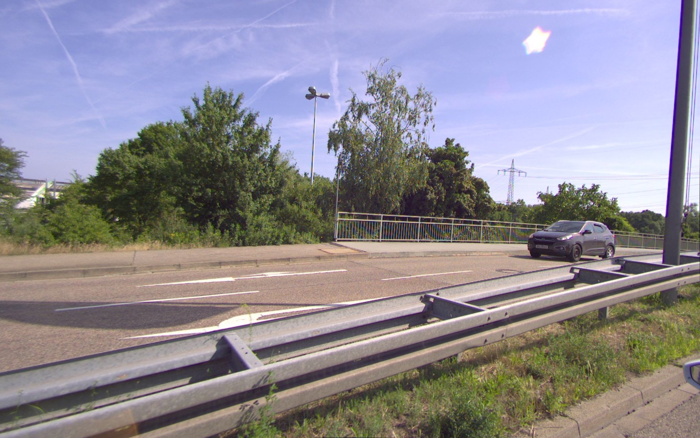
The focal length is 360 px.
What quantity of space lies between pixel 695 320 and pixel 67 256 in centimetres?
1300

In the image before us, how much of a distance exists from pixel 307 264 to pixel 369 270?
1.91 m

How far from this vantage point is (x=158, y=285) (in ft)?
23.2

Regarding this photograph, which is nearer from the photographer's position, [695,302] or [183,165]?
[695,302]

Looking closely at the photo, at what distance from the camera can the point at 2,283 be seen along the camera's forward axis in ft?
22.9

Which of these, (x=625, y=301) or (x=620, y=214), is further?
(x=620, y=214)

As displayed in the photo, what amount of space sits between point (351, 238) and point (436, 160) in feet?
22.4

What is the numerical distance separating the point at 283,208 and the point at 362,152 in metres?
6.66

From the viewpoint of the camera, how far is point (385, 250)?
1271 centimetres

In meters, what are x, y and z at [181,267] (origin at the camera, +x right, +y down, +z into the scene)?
(-4.45, 1.14, 9.34)

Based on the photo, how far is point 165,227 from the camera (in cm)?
1370

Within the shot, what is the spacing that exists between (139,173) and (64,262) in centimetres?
984

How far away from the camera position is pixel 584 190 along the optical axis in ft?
107

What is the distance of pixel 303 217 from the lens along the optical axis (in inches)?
808

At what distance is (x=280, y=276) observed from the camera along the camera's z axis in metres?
8.22

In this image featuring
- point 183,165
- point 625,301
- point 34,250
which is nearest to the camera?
point 625,301

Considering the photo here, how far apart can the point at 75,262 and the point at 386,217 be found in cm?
1129

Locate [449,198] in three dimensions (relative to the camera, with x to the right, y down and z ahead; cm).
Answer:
(532, -125, 1973)

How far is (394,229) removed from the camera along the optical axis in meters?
23.0

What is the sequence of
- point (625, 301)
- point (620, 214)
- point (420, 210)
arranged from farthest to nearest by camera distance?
point (620, 214), point (420, 210), point (625, 301)

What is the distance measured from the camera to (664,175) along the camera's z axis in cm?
567

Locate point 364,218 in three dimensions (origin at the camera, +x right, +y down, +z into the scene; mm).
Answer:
(544, -146, 17387)

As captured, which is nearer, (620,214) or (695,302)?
(695,302)
